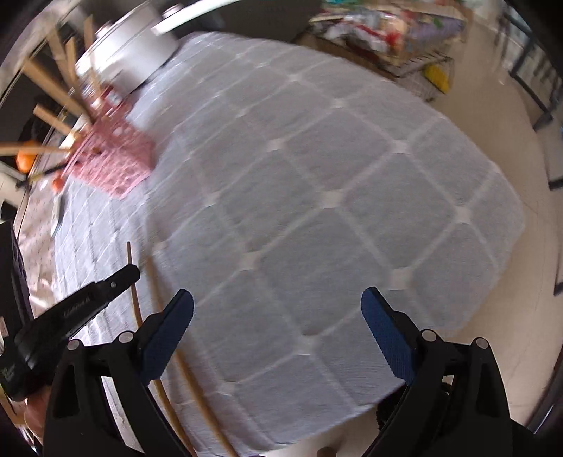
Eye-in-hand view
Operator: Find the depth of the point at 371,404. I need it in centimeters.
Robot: Maybe 10.5cm.
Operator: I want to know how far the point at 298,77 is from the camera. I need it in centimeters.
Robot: 19.5cm or so.
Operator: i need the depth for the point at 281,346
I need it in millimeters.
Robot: About 132mm.
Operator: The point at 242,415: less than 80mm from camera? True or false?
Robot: False
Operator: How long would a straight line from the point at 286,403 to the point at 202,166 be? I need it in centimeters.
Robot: Around 21.9cm.
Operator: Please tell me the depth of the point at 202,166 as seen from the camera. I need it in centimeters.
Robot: Looks like 19.9cm.
